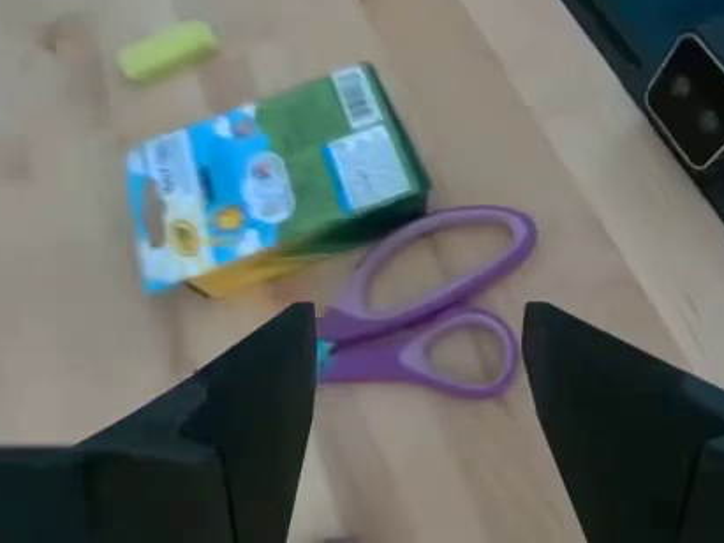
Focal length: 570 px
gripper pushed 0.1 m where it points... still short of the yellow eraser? Yes
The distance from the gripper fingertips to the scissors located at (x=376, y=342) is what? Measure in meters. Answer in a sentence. The distance from the fingertips to the scissors is 0.114 m.
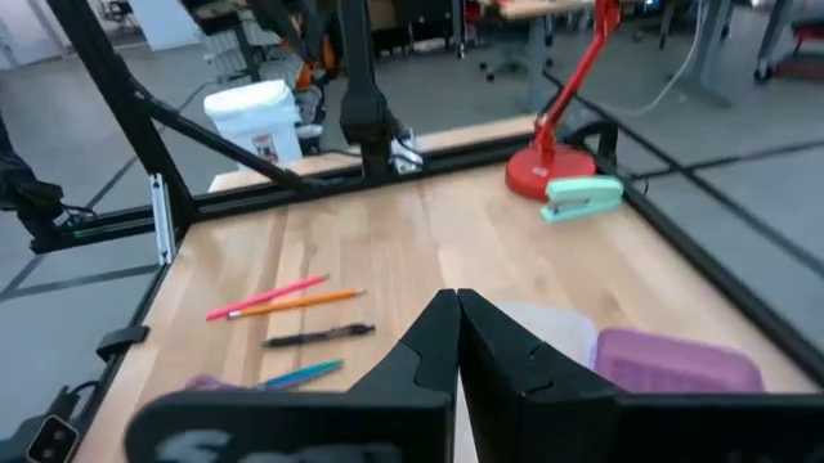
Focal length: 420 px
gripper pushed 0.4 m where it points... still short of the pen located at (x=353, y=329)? No
